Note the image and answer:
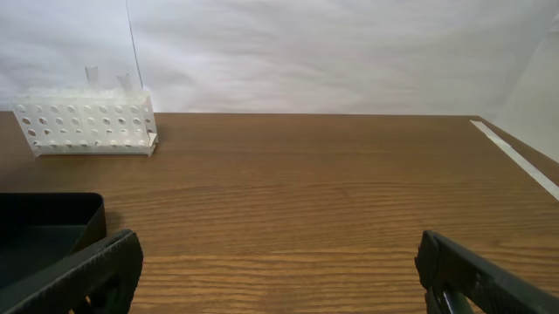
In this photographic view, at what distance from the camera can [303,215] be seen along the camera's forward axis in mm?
369

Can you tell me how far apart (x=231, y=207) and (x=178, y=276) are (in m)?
0.114

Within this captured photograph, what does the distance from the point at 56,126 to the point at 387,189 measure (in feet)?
1.659

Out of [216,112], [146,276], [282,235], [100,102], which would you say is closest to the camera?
[146,276]

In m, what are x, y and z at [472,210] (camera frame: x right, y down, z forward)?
(0.270, 0.071, 0.397)

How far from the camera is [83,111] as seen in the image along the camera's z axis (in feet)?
1.366

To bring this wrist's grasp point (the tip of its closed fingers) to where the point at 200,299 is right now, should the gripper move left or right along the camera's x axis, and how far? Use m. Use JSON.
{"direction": "left", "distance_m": 0.074}

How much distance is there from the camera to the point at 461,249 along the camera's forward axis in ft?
0.263

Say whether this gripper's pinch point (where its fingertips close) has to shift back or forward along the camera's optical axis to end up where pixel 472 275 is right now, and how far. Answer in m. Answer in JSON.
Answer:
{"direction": "back", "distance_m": 0.027}

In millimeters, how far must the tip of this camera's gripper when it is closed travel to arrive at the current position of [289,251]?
232

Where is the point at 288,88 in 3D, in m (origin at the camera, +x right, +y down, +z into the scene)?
(0.019, -0.154, 0.614)

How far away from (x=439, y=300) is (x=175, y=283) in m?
0.254

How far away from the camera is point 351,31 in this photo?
1.859 ft

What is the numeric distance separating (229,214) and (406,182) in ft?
0.909

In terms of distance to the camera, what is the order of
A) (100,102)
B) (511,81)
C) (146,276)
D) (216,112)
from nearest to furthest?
(146,276) < (100,102) < (216,112) < (511,81)

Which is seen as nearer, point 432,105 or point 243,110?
point 243,110

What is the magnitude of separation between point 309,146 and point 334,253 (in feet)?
0.793

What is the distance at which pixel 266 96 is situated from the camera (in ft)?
2.030

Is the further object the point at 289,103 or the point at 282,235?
the point at 289,103

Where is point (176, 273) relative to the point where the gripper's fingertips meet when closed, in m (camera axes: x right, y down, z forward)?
(-0.104, 0.085, 0.187)

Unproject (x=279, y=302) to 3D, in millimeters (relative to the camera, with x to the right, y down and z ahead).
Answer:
(0, 133, 266)

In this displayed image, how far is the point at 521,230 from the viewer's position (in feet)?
1.204

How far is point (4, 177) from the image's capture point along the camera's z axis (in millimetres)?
395

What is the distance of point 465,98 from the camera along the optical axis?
2.232ft

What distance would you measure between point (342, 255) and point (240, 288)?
117mm

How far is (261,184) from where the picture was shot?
1.371ft

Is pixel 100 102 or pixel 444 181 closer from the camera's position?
pixel 100 102
